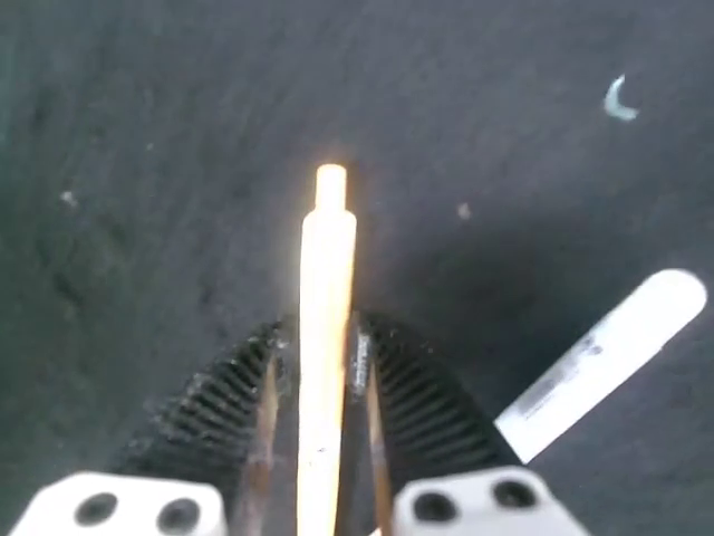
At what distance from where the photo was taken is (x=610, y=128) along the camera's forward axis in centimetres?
9.5

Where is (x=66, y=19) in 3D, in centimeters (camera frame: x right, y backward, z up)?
(-5.2, -9.2, 4.4)

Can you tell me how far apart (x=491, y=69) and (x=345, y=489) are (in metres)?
0.119

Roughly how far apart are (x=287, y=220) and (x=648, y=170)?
0.072 meters

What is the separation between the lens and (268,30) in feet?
0.299

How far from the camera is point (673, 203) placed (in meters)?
0.101

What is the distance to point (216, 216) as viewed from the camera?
0.109 meters

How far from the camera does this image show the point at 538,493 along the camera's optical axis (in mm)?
76

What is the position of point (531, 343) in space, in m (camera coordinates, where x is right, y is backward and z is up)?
(0.043, -0.119, -0.019)

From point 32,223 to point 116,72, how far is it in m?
0.041

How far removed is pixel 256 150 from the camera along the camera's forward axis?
102 millimetres

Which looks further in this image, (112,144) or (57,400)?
(57,400)

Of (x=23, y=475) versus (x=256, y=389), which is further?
(x=23, y=475)

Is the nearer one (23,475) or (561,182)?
(561,182)

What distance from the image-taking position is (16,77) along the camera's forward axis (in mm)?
97

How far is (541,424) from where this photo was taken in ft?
0.424

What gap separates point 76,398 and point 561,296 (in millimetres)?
126

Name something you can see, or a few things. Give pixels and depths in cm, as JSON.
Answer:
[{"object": "orange pen", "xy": [328, 245], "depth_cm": 10.6}, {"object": "white stick", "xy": [602, 357], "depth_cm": 11.9}]
